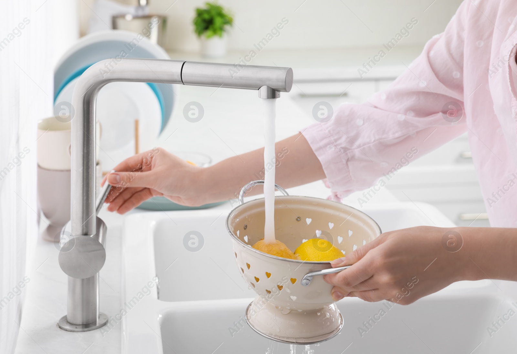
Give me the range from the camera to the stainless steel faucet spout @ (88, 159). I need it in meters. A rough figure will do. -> 0.91
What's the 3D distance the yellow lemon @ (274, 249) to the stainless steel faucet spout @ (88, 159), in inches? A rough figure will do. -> 10
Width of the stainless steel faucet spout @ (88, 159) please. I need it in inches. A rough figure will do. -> 9
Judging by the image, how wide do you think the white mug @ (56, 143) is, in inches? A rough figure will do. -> 3
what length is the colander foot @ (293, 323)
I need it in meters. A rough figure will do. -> 0.11
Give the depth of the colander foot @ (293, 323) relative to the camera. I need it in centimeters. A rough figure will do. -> 88
